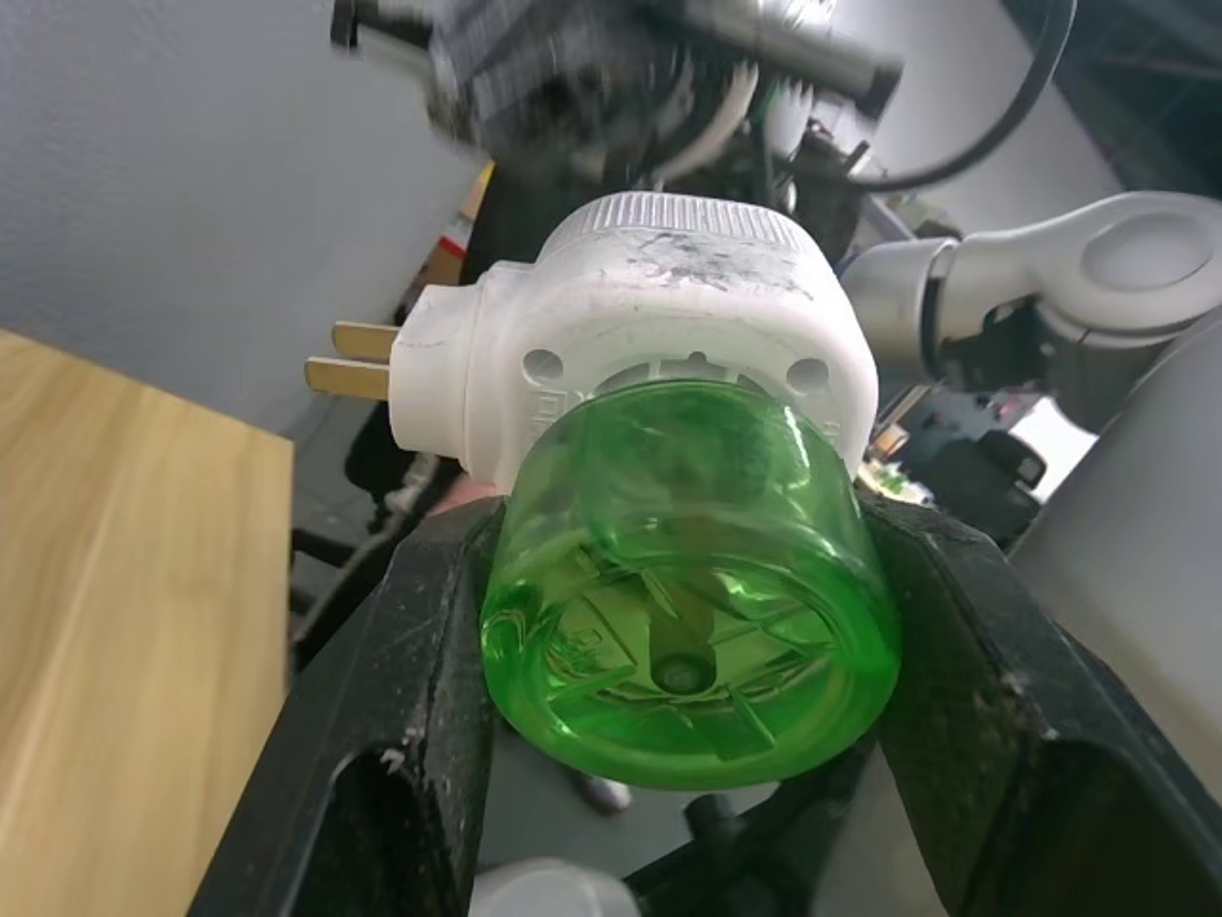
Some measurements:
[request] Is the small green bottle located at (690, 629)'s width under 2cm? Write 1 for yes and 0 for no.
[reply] 0
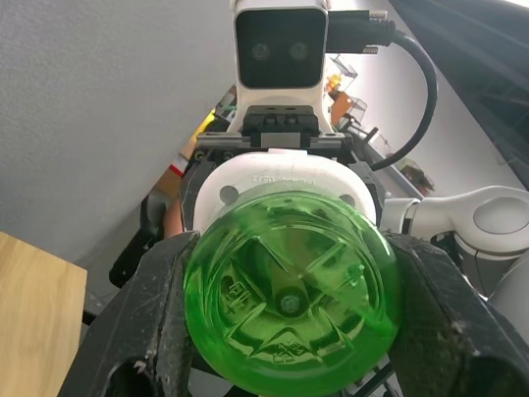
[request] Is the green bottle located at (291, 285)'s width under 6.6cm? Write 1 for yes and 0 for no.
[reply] 1
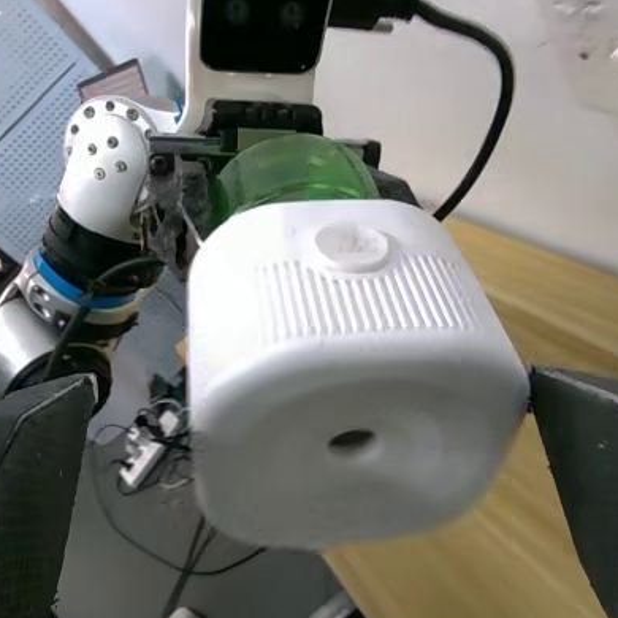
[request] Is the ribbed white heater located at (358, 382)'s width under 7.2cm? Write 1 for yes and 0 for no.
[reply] 1
